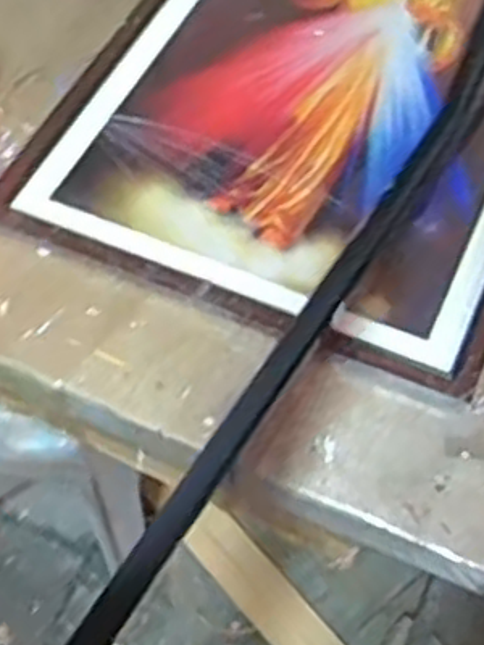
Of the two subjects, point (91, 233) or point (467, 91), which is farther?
point (91, 233)

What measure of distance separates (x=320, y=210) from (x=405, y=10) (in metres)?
0.29

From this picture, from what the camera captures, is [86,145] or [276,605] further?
[276,605]

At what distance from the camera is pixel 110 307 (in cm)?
86.2

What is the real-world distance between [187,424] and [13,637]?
35.42 inches

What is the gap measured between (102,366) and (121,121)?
275mm

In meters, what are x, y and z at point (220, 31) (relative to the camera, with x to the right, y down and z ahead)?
(-0.023, -0.313, 1.049)

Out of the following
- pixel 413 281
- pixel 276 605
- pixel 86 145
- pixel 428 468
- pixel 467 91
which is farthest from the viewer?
pixel 276 605

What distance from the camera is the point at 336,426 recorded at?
2.635 feet

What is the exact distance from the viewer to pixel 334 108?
0.98 m

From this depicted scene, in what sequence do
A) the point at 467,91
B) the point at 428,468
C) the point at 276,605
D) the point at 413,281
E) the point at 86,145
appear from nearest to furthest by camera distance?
the point at 467,91
the point at 428,468
the point at 413,281
the point at 86,145
the point at 276,605

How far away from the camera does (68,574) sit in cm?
158.5

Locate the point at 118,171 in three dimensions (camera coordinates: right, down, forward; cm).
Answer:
(-11.8, -14.4, 94.0)

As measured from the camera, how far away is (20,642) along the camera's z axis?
5.047ft

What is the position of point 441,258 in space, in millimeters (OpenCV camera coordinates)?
(176, -56, 863)

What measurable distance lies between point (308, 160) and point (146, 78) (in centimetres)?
20.0

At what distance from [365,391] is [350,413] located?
0.03 meters

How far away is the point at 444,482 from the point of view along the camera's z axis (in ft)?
2.52

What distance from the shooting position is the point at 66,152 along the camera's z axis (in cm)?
94.4

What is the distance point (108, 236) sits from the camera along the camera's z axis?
2.925 feet

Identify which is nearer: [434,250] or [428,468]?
[428,468]

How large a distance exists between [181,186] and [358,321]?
0.730 ft

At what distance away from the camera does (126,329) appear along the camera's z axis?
848 mm
